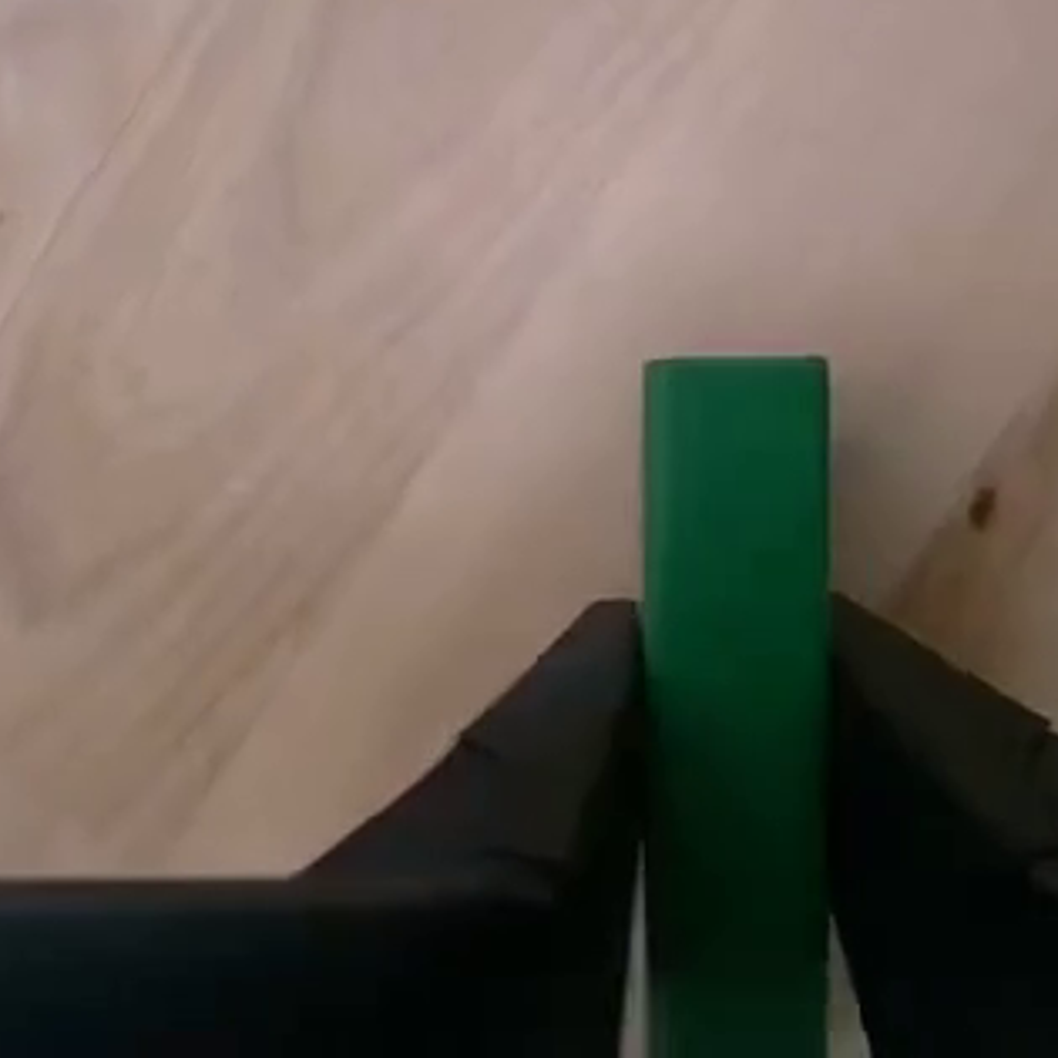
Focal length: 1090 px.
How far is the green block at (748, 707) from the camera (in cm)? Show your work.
Real size ~ 1.4 cm
Edge pixels: (649, 707), (827, 707)
Size in the image = 827 - 649 = 178 px
Depth = focal length * real size / size in the image = 1090 * 1.4 / 178 = 8.6 cm
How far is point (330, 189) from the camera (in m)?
0.110
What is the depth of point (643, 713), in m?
0.086
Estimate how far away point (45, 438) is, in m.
0.115
